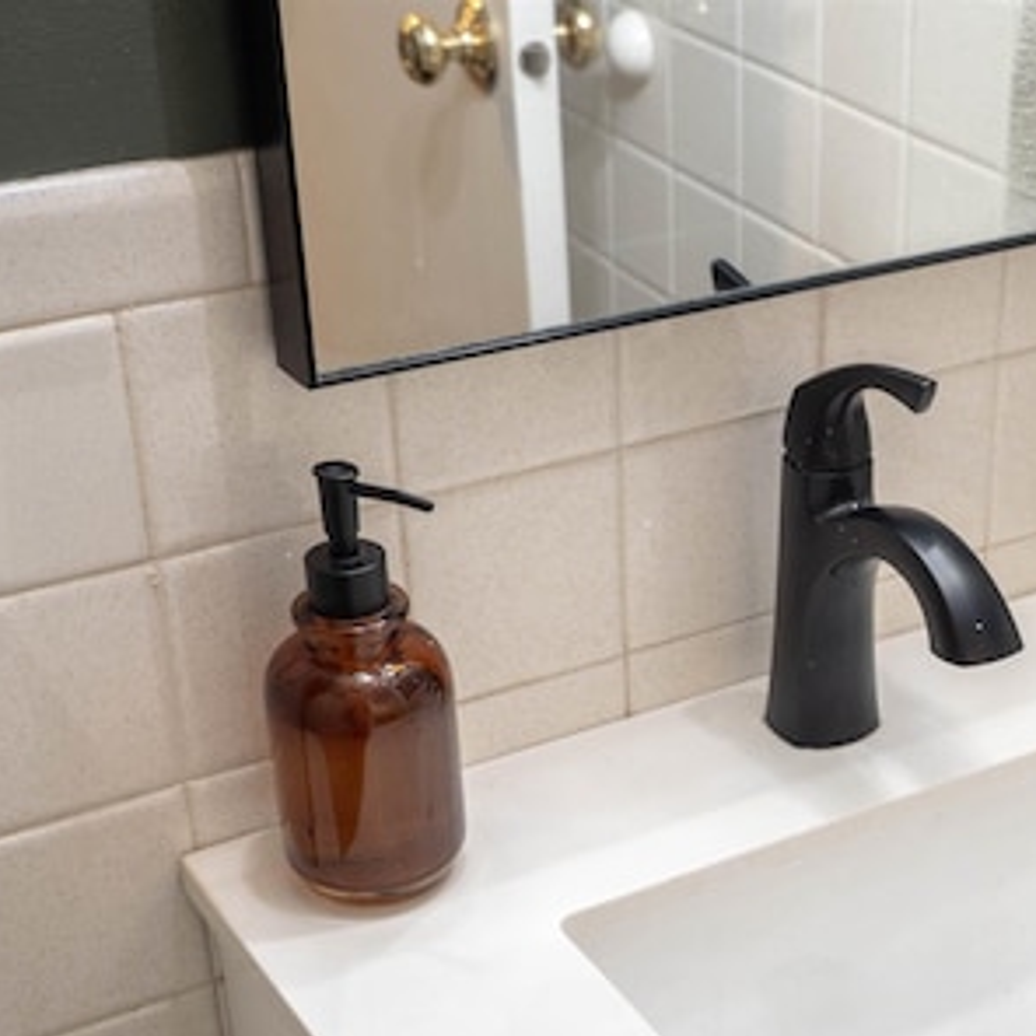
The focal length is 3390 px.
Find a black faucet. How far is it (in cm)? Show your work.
Location: (848, 565)
Edges: (852, 369), (866, 733)
Size in pixels = √((866 - 852)² + (733 - 369)²) = 364 px
Actual size ≈ 15.7 cm
Depth = focal length · actual size / size in pixels = 3390 · 15.7 / 364 = 146.2 cm
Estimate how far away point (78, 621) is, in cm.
135.5
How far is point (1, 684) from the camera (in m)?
1.35
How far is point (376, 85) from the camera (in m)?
1.32
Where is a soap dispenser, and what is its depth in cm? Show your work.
Location: (362, 719)
Edges: (341, 463), (376, 897)
Size in pixels = √((376 - 341)² + (897 - 463)²) = 435 px
Actual size ≈ 17.6 cm
Depth = focal length · actual size / size in pixels = 3390 · 17.6 / 435 = 137.2 cm
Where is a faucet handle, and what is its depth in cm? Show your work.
Location: (845, 414)
Edges: (782, 449), (918, 372)
Size in pixels = √((918 - 782)² + (449 - 372)²) = 156 px
Actual size ≈ 6.7 cm
Depth = focal length · actual size / size in pixels = 3390 · 6.7 / 156 = 145.6 cm
